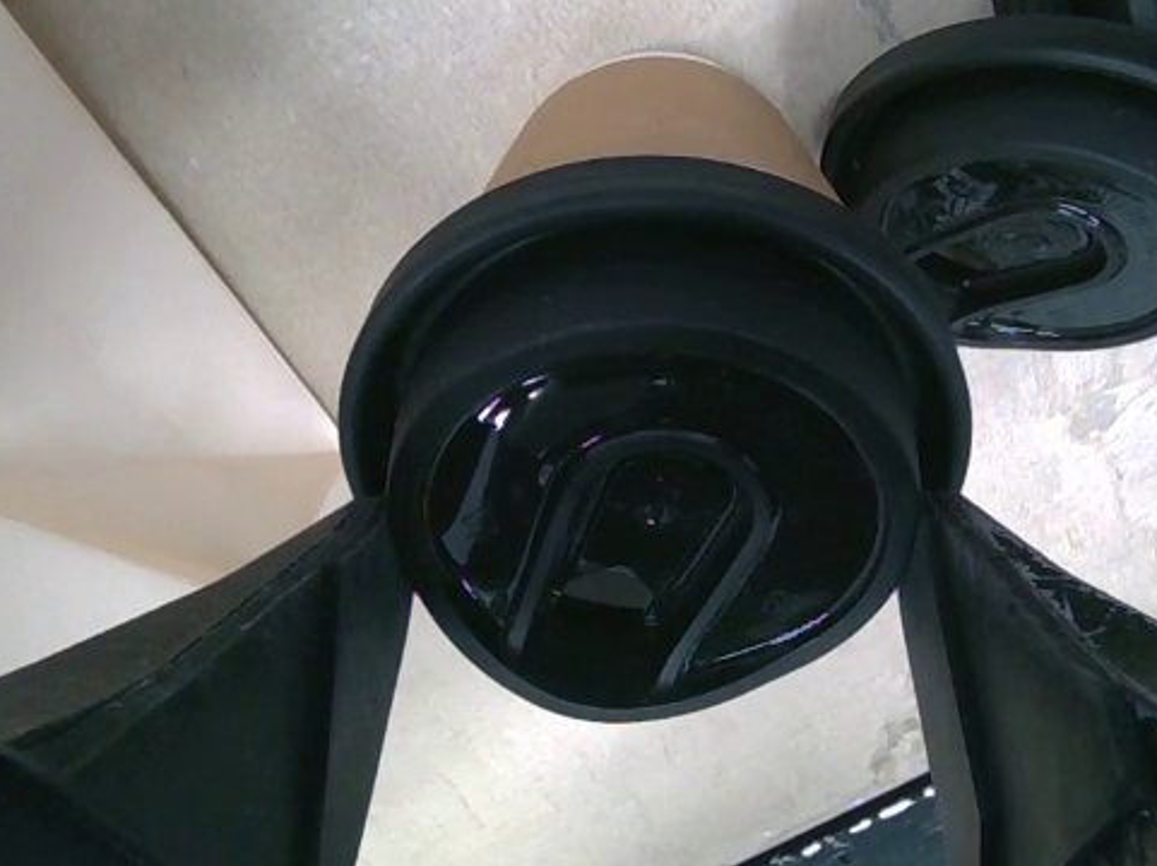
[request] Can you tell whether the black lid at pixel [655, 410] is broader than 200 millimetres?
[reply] no
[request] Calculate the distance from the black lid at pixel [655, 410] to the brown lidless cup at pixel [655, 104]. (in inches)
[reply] around 2.8 inches
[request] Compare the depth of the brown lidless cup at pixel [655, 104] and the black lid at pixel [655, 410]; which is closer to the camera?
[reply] the black lid
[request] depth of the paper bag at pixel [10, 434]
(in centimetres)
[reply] around 19.8 centimetres
